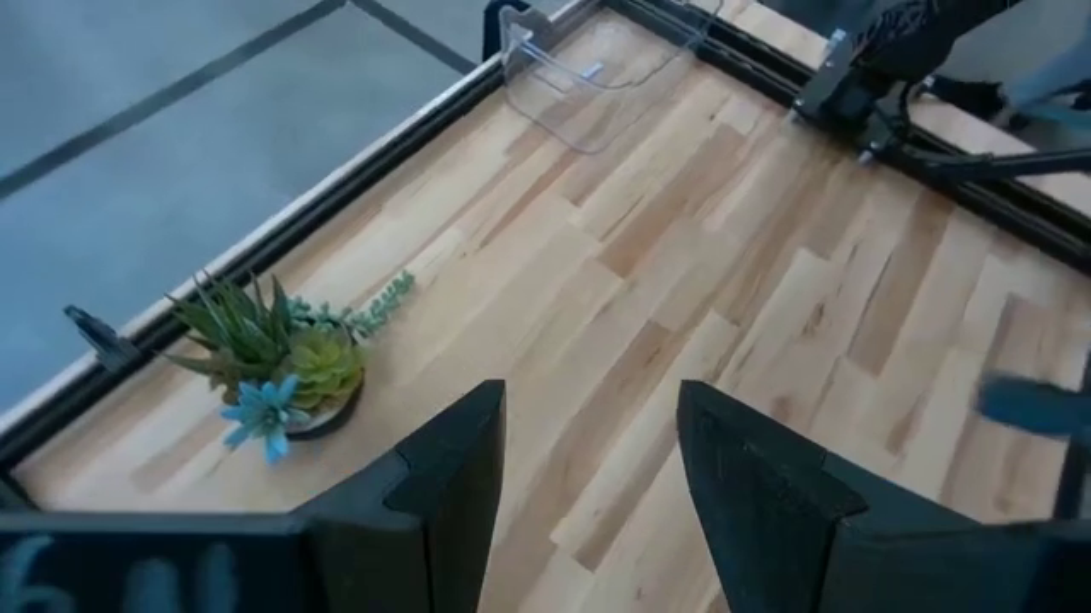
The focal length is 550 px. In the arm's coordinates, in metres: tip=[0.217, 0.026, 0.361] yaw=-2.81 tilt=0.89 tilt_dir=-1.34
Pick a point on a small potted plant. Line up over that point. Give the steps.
Small potted plant: pixel (285, 360)
Spot straight below the gripper: (508, 580)
Error right in the image ≈ -0.175 m
Error up in the image ≈ 0.140 m
Image right, in the arm's axes = (cos(yaw), sin(yaw)) = (cos(-2.81), sin(-2.81)) = (-0.946, -0.326)
Image up, in the arm's axes = (-sin(yaw), cos(yaw)) = (0.326, -0.946)
Move = error right * image right + error up * image up = -0.175 * (-0.946, -0.326) + 0.140 * (0.326, -0.946) = (0.211, -0.075) m
Target = tip + move = (0.217, 0.026) + (0.211, -0.075) = (0.428, -0.049) m
Length of the move = sqrt(0.211^2 + (-0.075)^2) = 0.224 m
Lined up to begin with (within 0.02 m)? 0.224 >= 0.02, so no
